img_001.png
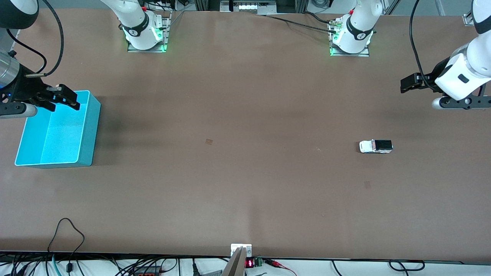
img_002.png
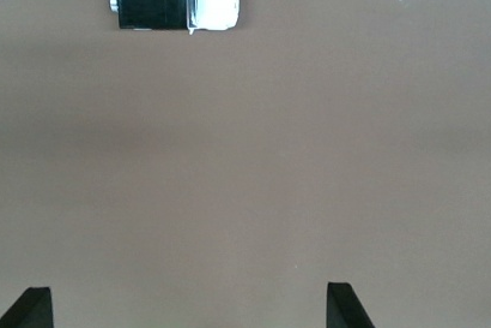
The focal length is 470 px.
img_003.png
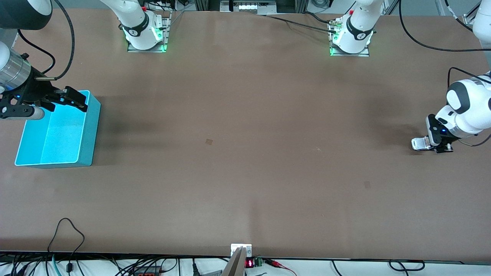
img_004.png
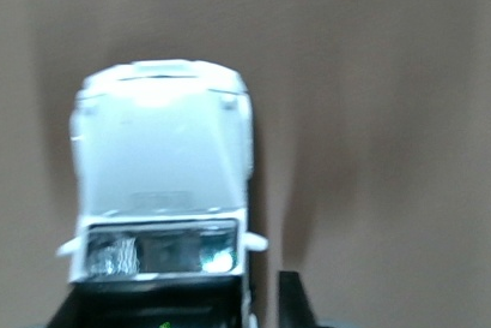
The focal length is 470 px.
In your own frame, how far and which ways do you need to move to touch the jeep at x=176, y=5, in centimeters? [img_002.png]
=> Left: 3.6 cm, up: 15.1 cm and forward: 32.6 cm
